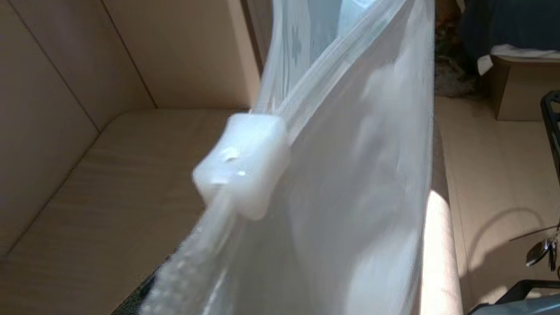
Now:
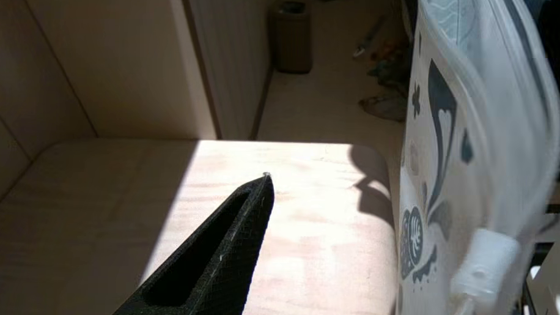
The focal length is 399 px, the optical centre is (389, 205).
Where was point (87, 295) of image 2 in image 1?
[148, 256]
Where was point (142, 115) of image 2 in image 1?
[196, 84]
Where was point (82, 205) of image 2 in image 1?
[143, 172]
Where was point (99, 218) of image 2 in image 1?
[158, 184]
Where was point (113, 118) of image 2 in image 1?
[170, 88]
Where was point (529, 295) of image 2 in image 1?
out of view
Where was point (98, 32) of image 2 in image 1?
out of view
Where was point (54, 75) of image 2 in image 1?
[115, 47]
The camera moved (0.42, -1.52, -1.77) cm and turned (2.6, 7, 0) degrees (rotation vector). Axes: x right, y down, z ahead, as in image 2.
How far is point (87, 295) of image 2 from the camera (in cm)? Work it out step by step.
Same point in image 1: (148, 256)
Lens distortion: small
With the camera's turn undone = (148, 256) rotated by (-2.6, -7, 0) degrees = (74, 280)
Disparity in y = 280 − 295 = -15 px
Pixels from centre = 280 − 205 = 75 px
Depth = (focal length × move down − pixels from centre × move ahead) / disparity = (399 × (-1.52) − 75 × (-1.77)) / (-15) = (-606.48 − (-132.75)) / (-15) = -473.73 / (-15) = 31.6 cm
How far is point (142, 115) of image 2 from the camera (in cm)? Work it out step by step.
Same point in image 1: (196, 84)
Lens distortion: small
With the camera's turn undone = (196, 84) rotated by (-2.6, -7, 0) degrees = (135, 96)
Disparity in y = 96 − 115 = -19 px
Pixels from centre = 96 − 205 = -109 px
Depth = (focal length × move down − pixels from centre × move ahead) / disparity = (399 × (-1.52) − (-109) × (-1.77)) / (-19) = (-606.48 − 192.93) / (-19) = -799.41 / (-19) = 42.1 cm
